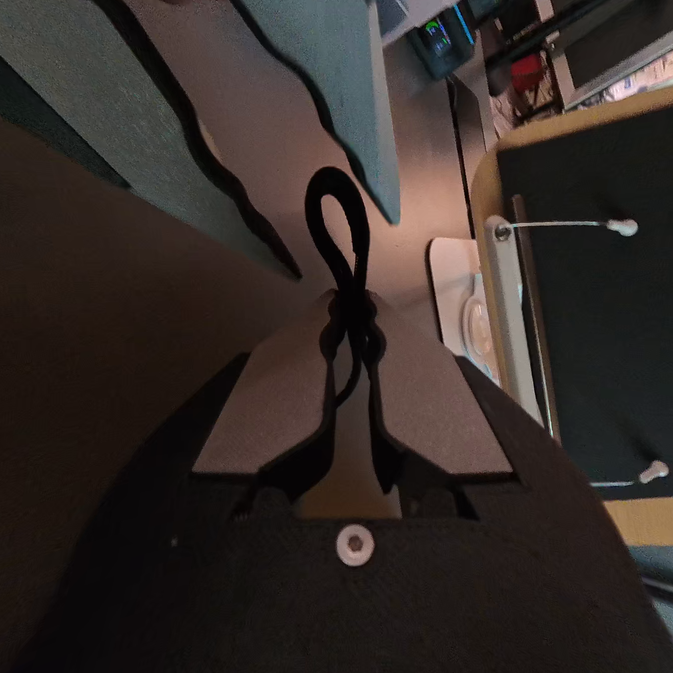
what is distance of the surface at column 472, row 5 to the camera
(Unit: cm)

I'd estimate 33.5 centimeters.

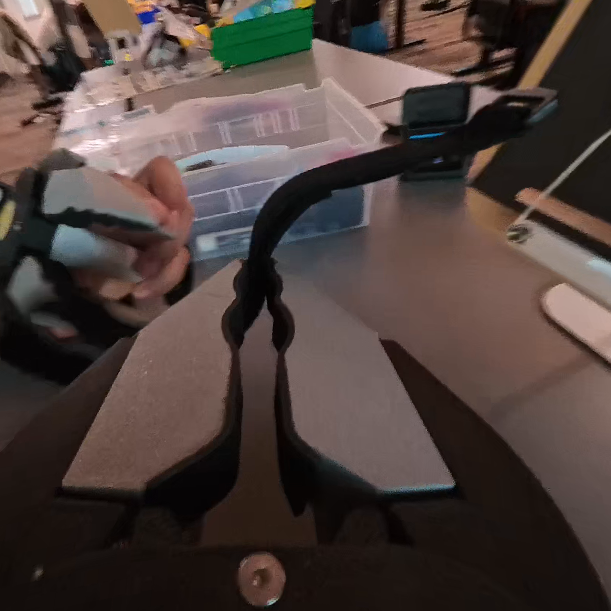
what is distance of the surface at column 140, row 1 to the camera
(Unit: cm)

I'd estimate 373.7 centimeters.

